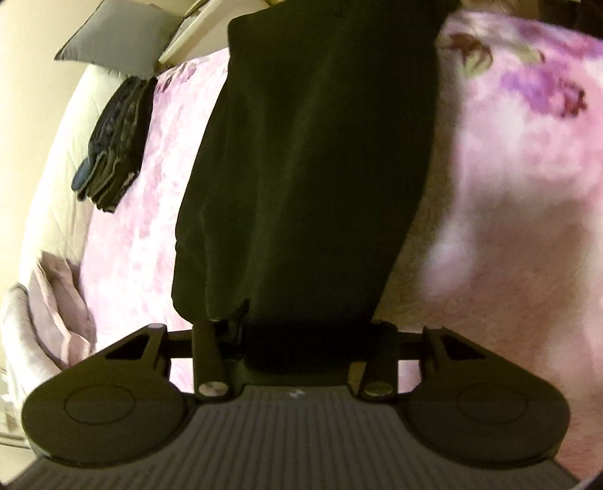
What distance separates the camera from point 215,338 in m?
0.091

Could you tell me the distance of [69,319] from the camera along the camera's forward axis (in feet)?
1.770

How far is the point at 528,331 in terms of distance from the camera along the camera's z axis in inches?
4.16

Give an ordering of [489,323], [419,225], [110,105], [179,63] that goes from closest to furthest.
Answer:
1. [489,323]
2. [419,225]
3. [110,105]
4. [179,63]

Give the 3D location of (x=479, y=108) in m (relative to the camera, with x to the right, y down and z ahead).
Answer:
(0.114, -0.093, 0.138)

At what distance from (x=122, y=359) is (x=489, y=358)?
4.54 inches

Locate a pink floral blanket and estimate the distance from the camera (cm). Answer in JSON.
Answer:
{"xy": [509, 211], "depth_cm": 12.3}

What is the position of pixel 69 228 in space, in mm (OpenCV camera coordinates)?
(-690, -70, 610)

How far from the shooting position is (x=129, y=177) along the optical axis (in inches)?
20.89

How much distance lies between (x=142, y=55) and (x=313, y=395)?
3.706ft

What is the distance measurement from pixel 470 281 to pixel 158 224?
1.341 feet

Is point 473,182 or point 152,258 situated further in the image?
point 152,258

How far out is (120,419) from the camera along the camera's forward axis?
0.045 m

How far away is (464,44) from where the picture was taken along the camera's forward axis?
0.146 meters

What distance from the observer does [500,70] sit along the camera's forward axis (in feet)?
0.421

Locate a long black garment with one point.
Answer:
[313, 158]

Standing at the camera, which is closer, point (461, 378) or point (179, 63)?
point (461, 378)

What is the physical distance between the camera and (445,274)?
14.1 cm

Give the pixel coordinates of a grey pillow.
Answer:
[117,38]

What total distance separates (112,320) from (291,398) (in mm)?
609
